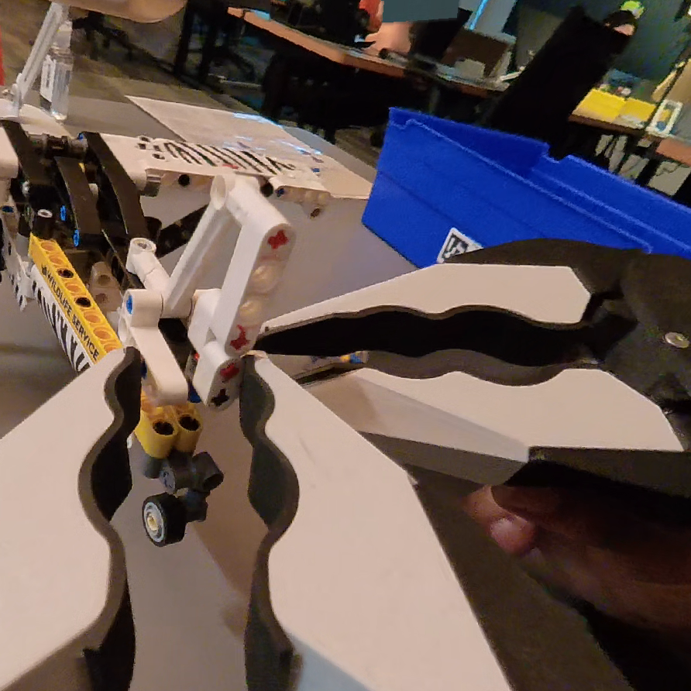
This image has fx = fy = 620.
the surface at column 516, row 131 compared to the surface at column 578, row 253, nearer ... the surface at column 578, row 253
the toy plane at column 53, row 232 depth ... 19.1 cm
depth at the surface at column 505, row 56 ... 570.6 cm
the surface at column 63, row 528 or the surface at column 323, row 223 in front ... the surface at column 63, row 528
viewer distance to the surface at column 541, row 603 ... 8.0 cm
the surface at column 338, row 531 camera depth ... 8.4 cm
dist the surface at column 63, row 528 to the toy plane at column 53, row 232 ... 14.3 cm
